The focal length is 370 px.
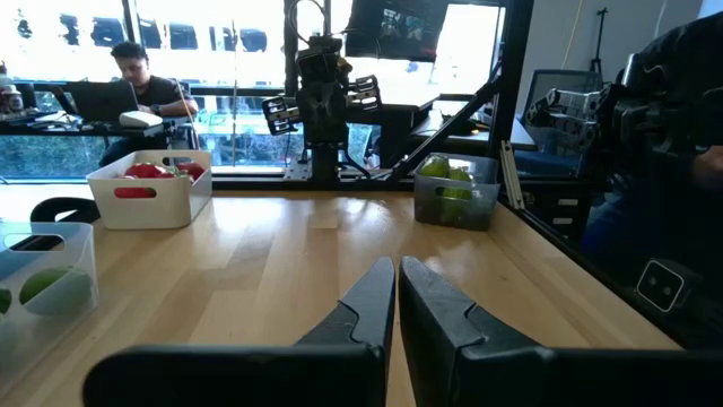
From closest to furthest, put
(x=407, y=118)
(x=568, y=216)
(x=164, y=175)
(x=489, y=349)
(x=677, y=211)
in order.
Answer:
(x=489, y=349), (x=677, y=211), (x=164, y=175), (x=568, y=216), (x=407, y=118)

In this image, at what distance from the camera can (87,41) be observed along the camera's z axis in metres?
3.072

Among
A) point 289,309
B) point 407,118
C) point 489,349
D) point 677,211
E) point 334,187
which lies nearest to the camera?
point 489,349

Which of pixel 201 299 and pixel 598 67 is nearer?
pixel 201 299

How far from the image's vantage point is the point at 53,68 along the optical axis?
3.087 m

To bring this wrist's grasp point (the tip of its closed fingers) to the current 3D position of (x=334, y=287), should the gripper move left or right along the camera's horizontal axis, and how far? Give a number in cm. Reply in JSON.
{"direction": "left", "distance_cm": 4.6}

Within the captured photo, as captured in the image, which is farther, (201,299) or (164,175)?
(164,175)

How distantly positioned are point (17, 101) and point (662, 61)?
2840mm

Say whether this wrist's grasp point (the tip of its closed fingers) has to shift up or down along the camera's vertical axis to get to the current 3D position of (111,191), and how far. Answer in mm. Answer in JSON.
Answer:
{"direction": "up", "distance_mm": 41}

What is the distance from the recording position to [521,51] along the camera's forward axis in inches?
27.60

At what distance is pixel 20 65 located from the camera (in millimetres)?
3047

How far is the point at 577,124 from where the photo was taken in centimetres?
71.8

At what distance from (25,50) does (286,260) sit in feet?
13.007

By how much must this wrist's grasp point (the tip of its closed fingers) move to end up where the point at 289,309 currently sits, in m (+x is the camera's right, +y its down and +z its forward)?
(-0.091, 0.091, 0.282)

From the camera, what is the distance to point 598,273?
47.9 centimetres

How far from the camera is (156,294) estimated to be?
40.5cm

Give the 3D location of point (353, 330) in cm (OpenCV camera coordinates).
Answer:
(-0.2, 2.1, 6.1)

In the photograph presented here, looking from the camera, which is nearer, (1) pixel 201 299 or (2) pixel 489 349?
(2) pixel 489 349

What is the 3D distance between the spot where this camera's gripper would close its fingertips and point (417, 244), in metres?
0.449

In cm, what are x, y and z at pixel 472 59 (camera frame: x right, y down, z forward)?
(103.2, -141.1, 348.4)

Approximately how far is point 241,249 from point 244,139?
10.284ft

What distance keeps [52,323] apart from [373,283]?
0.372m

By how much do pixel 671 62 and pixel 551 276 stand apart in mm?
368

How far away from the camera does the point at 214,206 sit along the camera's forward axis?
668 mm

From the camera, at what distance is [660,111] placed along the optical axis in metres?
0.505

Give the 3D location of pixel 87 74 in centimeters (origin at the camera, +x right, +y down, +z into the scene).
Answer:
(-241.0, -115.4, 314.2)

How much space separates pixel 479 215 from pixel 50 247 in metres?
0.561
